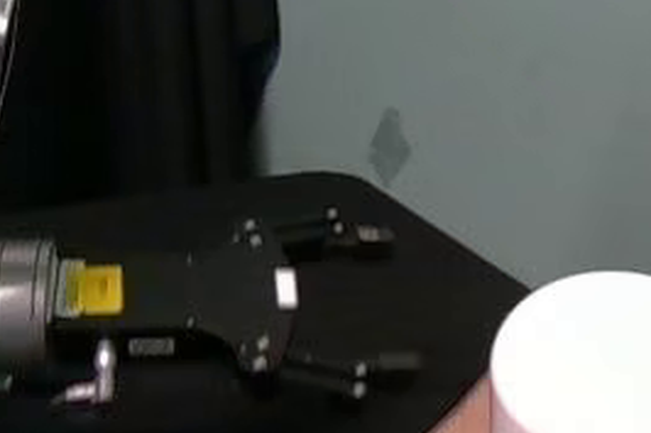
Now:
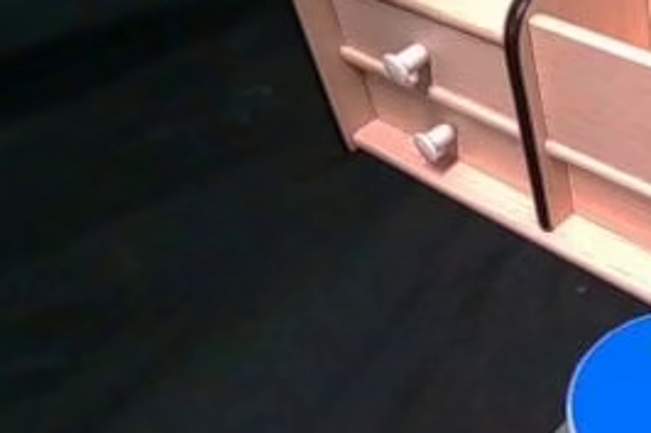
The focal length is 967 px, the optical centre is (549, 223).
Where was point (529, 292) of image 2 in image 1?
out of view
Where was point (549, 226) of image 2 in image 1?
out of view
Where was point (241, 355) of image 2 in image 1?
out of view
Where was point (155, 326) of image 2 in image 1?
out of view
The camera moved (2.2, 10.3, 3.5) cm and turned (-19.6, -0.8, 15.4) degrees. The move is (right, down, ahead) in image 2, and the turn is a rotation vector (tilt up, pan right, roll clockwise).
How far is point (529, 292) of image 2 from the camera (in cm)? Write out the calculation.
Same point in image 1: out of view, so can't triangulate
Depth by eye ~ 32.6 cm
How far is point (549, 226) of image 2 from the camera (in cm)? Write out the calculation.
Same point in image 1: out of view, so can't triangulate
Depth by eye ~ 33.7 cm
